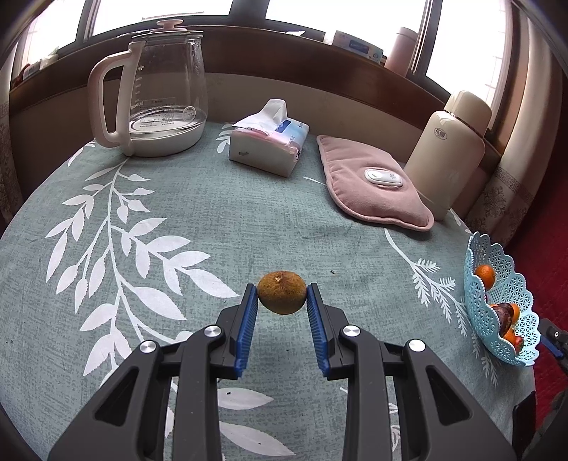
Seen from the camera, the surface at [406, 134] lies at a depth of 487 millimetres.
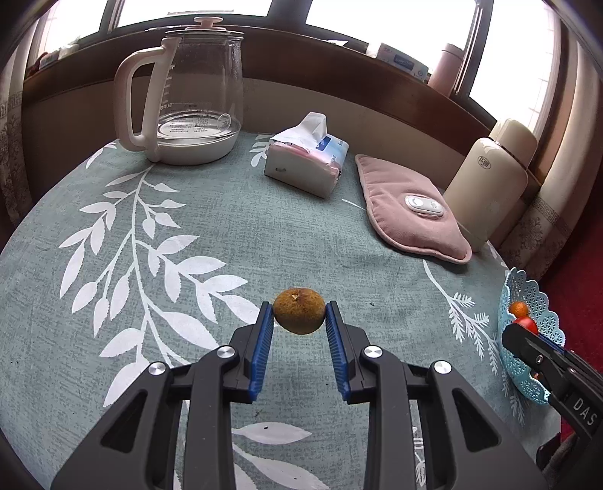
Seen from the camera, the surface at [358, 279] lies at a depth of 208 millimetres.
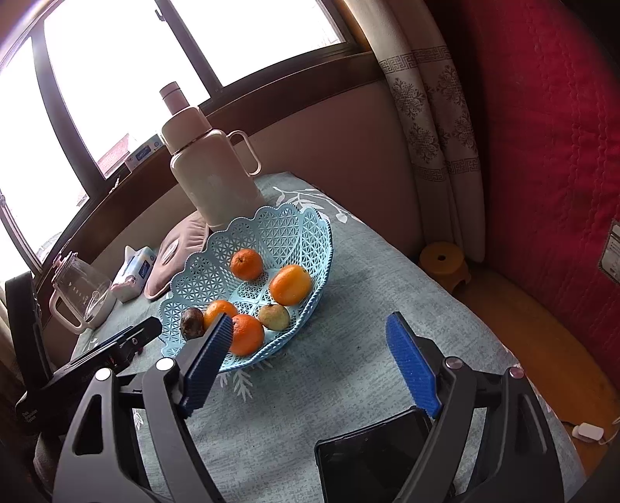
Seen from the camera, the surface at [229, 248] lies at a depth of 314 millimetres.
